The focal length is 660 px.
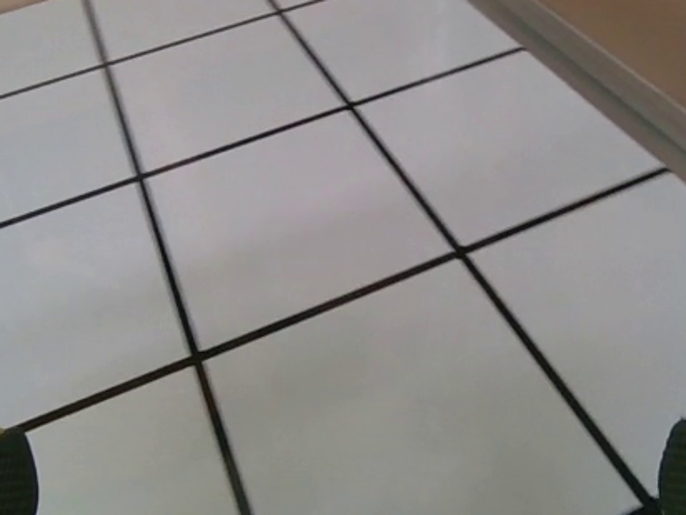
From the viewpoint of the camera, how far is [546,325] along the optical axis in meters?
0.220

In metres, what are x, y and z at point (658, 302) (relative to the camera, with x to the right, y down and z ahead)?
(0.106, 0.015, 0.222)

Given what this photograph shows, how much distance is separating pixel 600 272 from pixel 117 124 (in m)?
0.226

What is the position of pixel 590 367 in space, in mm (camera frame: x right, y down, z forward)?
(77, 34, 208)

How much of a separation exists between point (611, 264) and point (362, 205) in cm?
9.5

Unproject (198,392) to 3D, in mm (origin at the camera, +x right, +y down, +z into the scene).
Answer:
(-47, 43, 215)

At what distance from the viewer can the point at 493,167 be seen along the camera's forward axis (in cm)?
27.1

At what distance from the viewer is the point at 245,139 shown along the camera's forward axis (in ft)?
0.974

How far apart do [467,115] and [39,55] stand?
242 mm

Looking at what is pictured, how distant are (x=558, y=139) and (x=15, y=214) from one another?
0.234 metres

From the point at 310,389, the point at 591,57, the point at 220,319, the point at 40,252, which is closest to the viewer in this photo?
the point at 310,389

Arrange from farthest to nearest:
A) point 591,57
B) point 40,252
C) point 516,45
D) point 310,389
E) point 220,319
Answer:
1. point 591,57
2. point 516,45
3. point 40,252
4. point 220,319
5. point 310,389

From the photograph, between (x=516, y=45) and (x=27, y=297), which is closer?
(x=27, y=297)

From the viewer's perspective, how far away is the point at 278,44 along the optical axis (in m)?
0.346

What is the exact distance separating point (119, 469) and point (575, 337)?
0.149 metres

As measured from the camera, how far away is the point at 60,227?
10.61 inches

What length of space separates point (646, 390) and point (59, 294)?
0.205 m

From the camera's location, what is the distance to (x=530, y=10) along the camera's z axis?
14.49 inches

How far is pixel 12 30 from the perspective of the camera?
382 millimetres

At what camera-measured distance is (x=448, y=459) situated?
0.194 m

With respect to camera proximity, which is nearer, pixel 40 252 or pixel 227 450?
pixel 227 450

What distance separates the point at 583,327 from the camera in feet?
0.715

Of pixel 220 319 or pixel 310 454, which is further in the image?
pixel 220 319
